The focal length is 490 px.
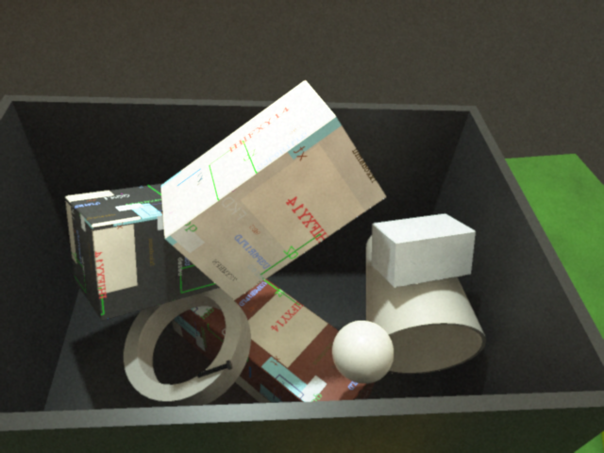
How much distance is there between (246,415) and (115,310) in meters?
0.170

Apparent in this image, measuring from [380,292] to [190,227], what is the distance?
0.537 ft

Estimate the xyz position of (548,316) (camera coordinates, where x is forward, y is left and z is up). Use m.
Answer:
(0.302, -0.152, -0.055)

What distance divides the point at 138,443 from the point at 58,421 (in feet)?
0.125

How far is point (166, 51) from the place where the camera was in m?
2.687

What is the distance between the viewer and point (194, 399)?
1.195ft

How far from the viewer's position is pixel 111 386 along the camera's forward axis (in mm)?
451

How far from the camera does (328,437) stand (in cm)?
24.5

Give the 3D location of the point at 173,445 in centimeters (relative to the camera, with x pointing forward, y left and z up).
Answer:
(23.9, 6.3, -10.7)

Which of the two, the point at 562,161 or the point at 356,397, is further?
the point at 562,161

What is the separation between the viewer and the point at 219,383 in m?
0.367

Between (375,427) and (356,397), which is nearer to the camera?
(375,427)

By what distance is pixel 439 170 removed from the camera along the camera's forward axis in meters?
0.458

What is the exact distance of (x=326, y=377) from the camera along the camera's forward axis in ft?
1.303

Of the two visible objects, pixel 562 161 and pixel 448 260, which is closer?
pixel 448 260

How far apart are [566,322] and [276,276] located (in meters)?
0.322

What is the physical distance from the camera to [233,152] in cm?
32.0
